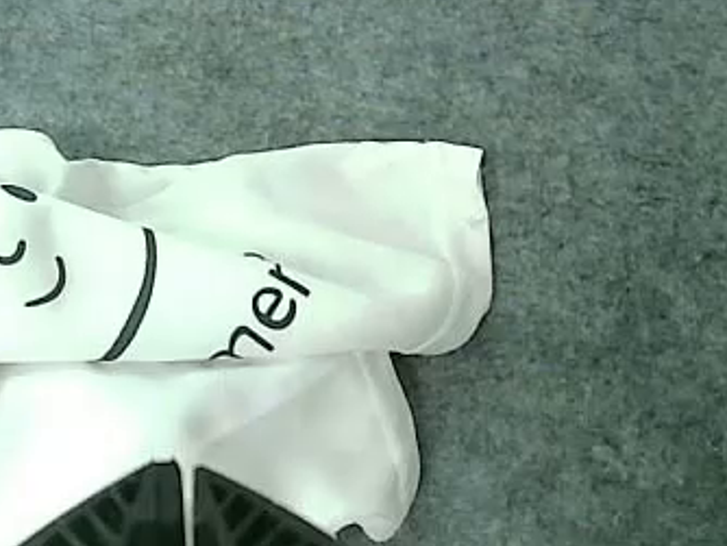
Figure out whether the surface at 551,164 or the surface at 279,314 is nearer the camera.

surface at 279,314

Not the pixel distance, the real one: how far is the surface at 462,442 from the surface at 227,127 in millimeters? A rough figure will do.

128

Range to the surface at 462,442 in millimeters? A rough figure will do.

307

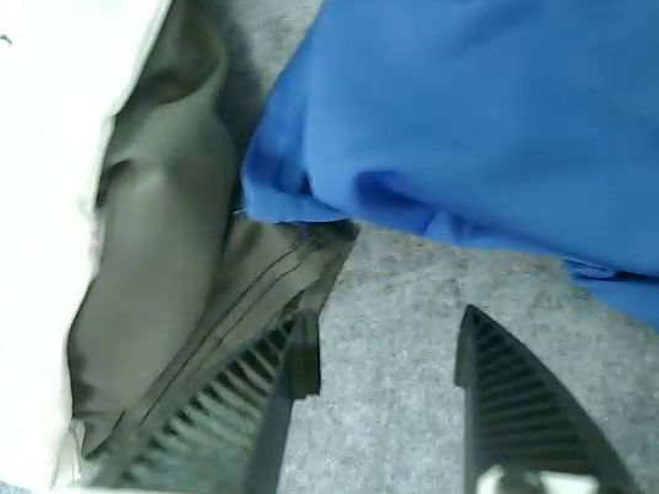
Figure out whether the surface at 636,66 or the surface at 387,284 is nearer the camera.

surface at 636,66

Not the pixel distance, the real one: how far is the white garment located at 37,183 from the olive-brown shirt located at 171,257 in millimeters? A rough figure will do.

51

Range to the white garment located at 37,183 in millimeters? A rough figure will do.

191

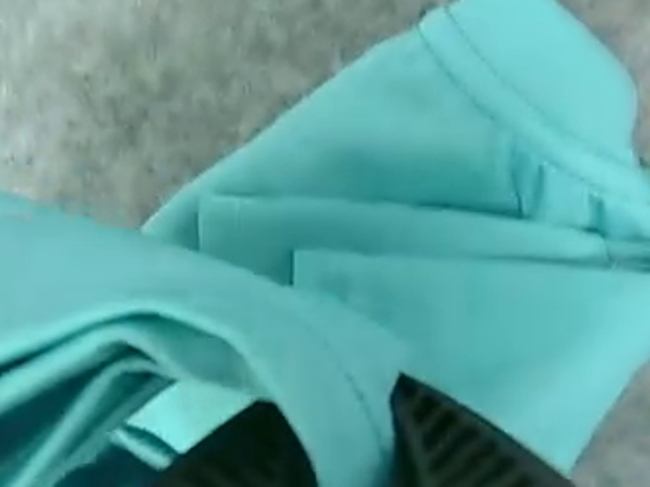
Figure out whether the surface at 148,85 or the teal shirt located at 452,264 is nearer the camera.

teal shirt located at 452,264

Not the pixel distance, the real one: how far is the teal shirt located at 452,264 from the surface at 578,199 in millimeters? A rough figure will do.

29

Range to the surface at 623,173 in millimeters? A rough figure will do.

175

